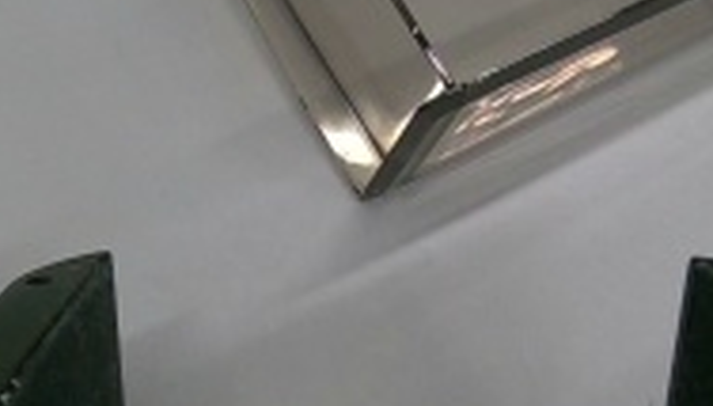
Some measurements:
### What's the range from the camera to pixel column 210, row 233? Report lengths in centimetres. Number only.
12.3

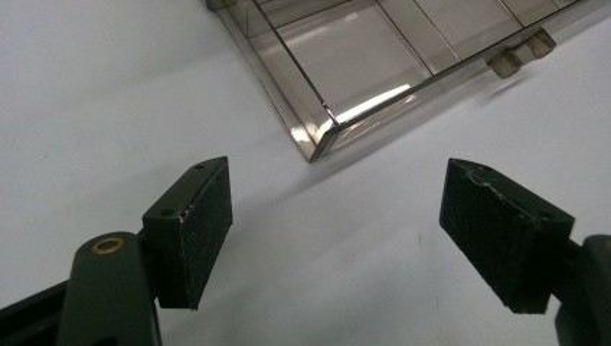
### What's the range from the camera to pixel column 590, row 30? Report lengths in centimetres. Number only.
18.2

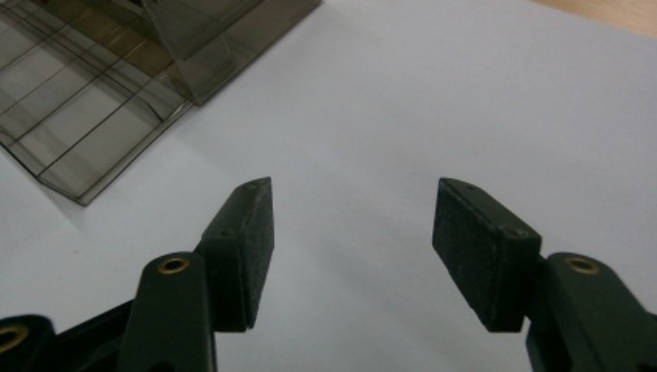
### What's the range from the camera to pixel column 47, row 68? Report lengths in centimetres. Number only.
24.0

